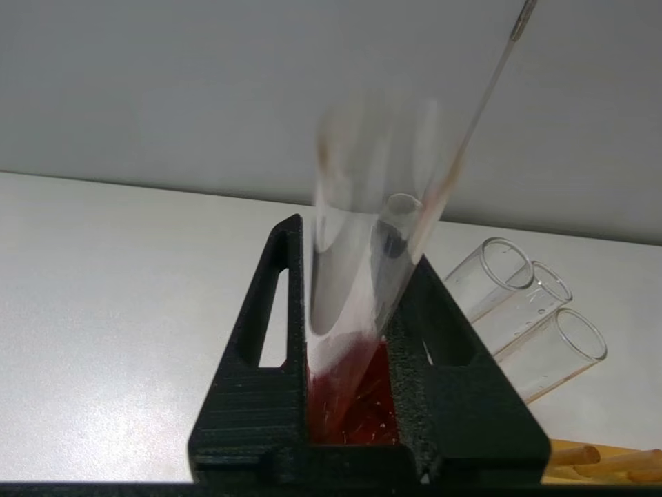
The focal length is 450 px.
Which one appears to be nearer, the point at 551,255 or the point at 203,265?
the point at 203,265

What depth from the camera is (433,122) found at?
27.5 cm

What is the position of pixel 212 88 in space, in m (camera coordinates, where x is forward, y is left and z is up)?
(0.275, 0.075, 0.101)

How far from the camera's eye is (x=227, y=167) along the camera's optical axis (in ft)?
1.11

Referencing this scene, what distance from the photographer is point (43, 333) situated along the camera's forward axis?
0.968 feet

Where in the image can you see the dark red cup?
(373,415)

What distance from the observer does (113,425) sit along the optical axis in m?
0.27

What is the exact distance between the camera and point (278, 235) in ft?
0.39

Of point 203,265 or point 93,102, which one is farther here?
point 203,265

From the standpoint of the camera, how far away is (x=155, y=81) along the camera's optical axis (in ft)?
0.89

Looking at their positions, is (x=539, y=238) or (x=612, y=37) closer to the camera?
(x=612, y=37)

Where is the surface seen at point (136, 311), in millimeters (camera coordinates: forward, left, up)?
(308, 139, -45)

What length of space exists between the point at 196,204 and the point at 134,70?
12.0 cm

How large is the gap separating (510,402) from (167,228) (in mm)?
317

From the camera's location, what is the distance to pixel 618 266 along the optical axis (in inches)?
14.05

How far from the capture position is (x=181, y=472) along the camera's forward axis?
259 mm

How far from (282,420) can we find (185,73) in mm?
250

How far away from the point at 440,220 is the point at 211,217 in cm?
18.9
